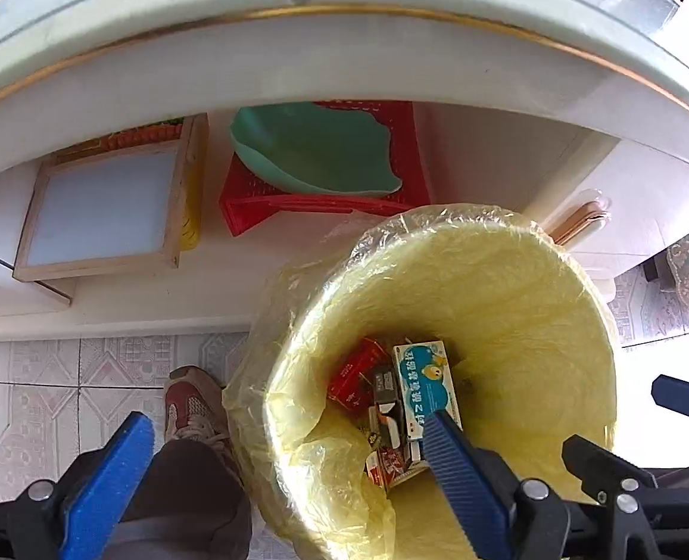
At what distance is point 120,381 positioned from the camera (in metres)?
0.447

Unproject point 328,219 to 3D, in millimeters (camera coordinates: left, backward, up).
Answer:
(17, -405, 67)

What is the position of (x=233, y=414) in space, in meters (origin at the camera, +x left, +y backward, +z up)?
(0.065, -0.199, -0.080)

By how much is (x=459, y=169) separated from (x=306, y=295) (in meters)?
0.256

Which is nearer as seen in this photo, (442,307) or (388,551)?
(388,551)

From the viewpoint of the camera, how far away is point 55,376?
0.435 meters

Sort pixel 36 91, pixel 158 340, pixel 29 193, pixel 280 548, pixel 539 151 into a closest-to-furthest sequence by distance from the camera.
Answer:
pixel 36 91 < pixel 539 151 < pixel 29 193 < pixel 280 548 < pixel 158 340

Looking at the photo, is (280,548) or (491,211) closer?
(491,211)

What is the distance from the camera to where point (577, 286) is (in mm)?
226

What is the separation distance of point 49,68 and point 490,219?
0.241 m

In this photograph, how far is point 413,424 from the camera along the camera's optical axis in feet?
1.168

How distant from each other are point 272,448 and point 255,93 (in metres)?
0.167

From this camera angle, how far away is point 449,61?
0.084 m

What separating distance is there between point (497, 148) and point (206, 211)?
12.93 inches

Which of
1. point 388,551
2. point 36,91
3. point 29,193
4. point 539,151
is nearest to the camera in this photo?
point 36,91

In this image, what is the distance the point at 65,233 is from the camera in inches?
11.26

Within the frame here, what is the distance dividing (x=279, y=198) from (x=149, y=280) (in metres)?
0.205

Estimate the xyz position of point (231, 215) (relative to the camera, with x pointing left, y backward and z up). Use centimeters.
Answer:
(11.0, -34.7, 6.5)

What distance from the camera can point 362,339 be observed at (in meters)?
0.409

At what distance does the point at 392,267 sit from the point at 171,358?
37.4 centimetres

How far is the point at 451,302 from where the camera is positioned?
34.0 centimetres

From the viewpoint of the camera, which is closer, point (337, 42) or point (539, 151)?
point (337, 42)

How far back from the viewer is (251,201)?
1.046 ft
